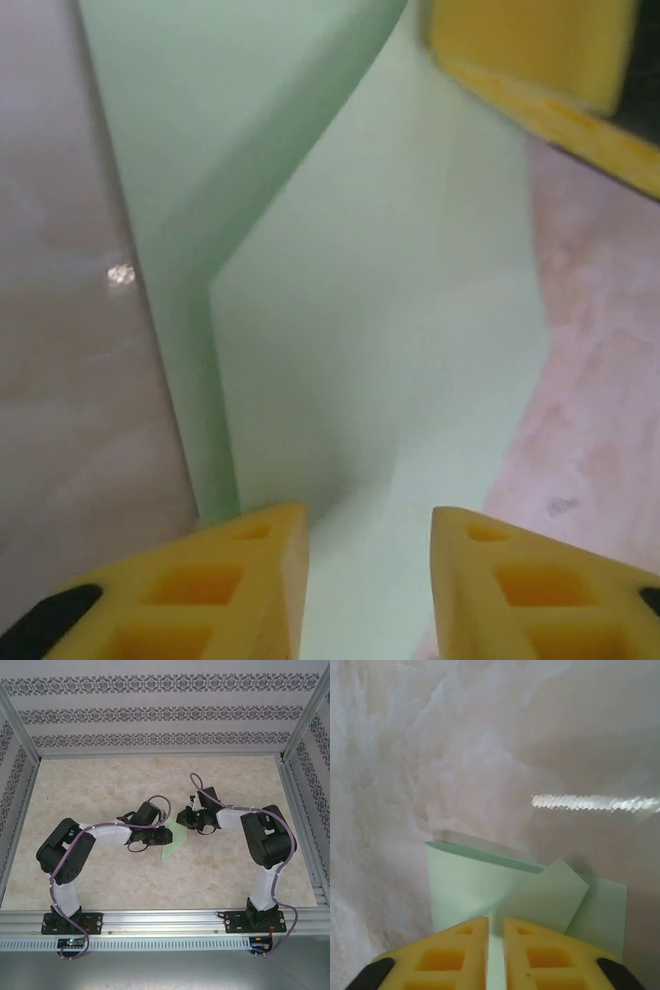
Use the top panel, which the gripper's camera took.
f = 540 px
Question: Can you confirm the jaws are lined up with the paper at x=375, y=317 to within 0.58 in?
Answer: No.

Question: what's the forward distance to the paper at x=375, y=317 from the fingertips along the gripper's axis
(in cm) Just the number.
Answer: 3.4

